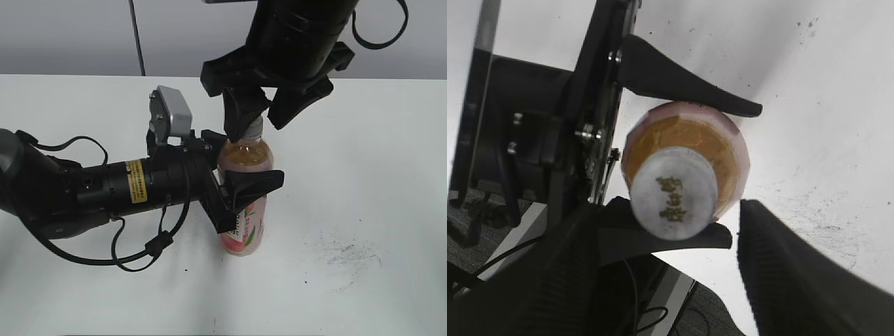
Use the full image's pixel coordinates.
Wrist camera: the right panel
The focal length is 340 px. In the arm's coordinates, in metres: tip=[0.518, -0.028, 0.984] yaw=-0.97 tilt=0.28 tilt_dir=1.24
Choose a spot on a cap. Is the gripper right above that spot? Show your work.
Cap: at (671, 194)
Where the gripper would land: (669, 226)
Offset right in the picture ≈ 0.003 m
Offset up in the picture ≈ 0.015 m
Picture right, in the arm's axes = (cos(yaw), sin(yaw)) = (cos(-0.97), sin(-0.97)) = (0.565, -0.825)
Picture up, in the arm's axes = (-sin(yaw), cos(yaw)) = (0.825, 0.565)
Move = offset right * picture right + offset up * picture up = 0.003 * (0.565, -0.825) + 0.015 * (0.825, 0.565) = (0.014, 0.006) m
New position = tip + move = (0.518, -0.028) + (0.014, 0.006) = (0.532, -0.022) m
Length of the move = sqrt(0.014^2 + 0.006^2) = 0.015 m
Lined up (within 0.02 m)? 0.015 < 0.02, so yes
